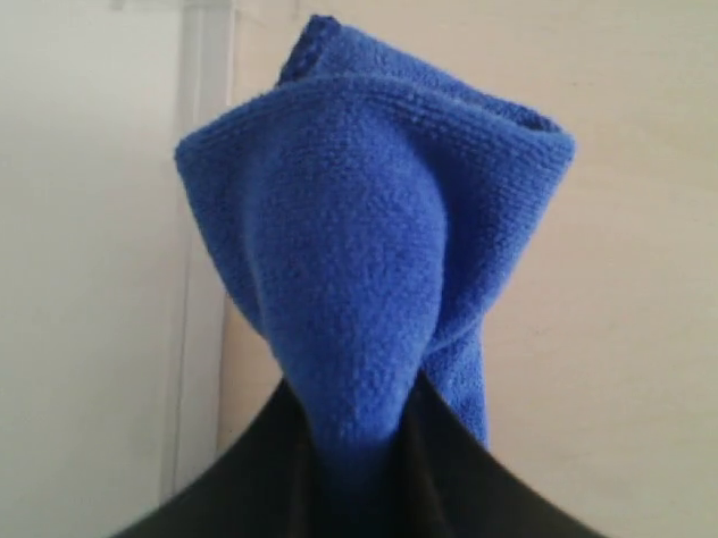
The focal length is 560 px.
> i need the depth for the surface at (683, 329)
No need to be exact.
The estimated depth of the surface at (683, 329) from the camera is 19 cm.
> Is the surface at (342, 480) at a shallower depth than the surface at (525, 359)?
yes
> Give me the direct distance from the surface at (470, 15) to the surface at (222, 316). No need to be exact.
The direct distance between the surface at (470, 15) and the surface at (222, 316) works out to 14 cm.
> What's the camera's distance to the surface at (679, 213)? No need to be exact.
The camera depth at the surface at (679, 213) is 20 cm.
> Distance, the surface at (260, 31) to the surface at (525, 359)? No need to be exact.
From the surface at (260, 31) to the surface at (525, 359) it is 14 cm.
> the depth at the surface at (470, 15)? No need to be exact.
In this image, the depth of the surface at (470, 15) is roughly 20 cm.
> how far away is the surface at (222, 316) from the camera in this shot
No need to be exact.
The camera is separated from the surface at (222, 316) by 17 cm.
